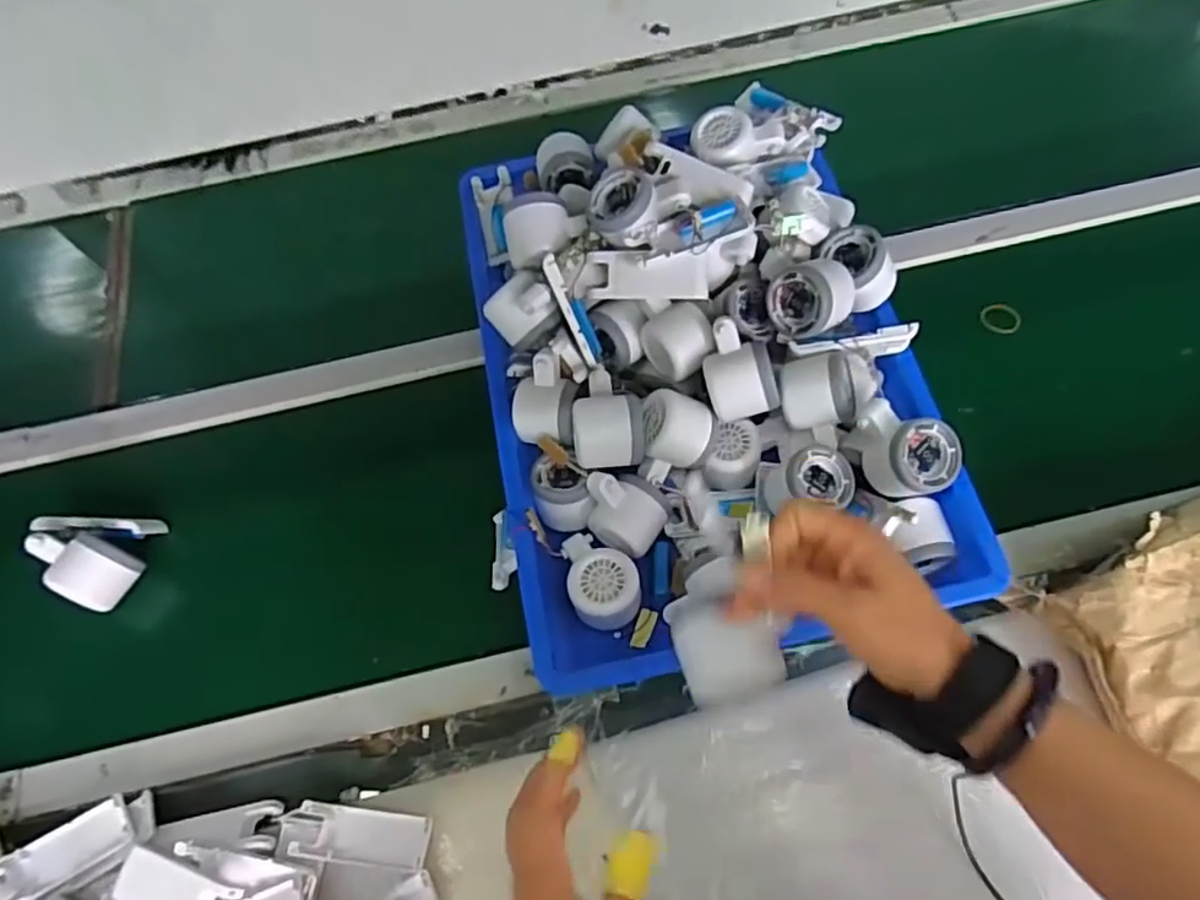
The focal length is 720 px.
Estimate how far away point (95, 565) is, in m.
0.609
